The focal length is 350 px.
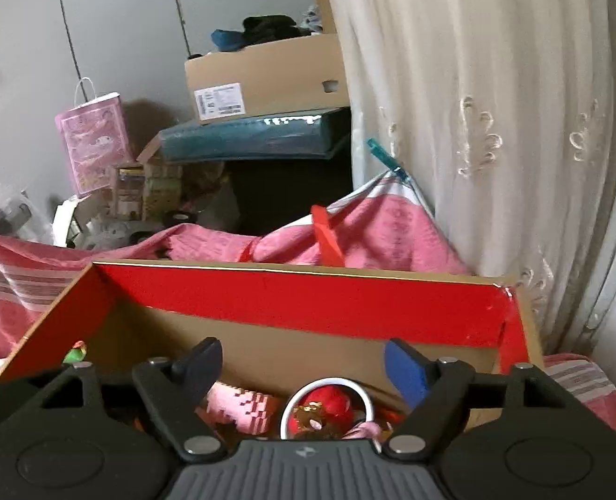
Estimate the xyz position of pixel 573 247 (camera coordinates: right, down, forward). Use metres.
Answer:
(0.374, -0.007, 0.388)

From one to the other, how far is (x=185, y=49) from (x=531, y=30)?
0.892m

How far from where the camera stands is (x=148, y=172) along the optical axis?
2.304ft

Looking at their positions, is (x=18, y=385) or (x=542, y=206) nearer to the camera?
(x=18, y=385)

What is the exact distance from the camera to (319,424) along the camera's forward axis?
1.138 feet

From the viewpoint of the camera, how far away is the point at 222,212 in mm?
723

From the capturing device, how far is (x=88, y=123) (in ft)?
2.668

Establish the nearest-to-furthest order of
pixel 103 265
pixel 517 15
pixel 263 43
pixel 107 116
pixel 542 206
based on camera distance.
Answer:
1. pixel 517 15
2. pixel 542 206
3. pixel 103 265
4. pixel 263 43
5. pixel 107 116

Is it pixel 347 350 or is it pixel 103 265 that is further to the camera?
pixel 103 265

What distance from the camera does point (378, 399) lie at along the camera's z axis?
402 mm

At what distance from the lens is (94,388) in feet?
0.223

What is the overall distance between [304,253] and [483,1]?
387 millimetres

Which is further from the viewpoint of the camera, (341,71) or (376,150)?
(341,71)

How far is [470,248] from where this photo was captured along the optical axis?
1.378 feet

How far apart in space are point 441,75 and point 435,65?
13mm

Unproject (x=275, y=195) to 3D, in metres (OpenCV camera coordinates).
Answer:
(-0.063, -0.107, 0.680)

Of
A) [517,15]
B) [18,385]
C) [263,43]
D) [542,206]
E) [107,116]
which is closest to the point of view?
[18,385]

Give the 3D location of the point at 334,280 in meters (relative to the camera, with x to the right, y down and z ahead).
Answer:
(0.024, 0.027, 0.312)

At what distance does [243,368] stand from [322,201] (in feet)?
1.098

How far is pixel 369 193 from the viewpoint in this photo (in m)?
0.437

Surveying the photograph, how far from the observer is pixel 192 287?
37.4 centimetres

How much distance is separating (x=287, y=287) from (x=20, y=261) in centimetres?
52.4

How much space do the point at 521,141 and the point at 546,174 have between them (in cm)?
5.7
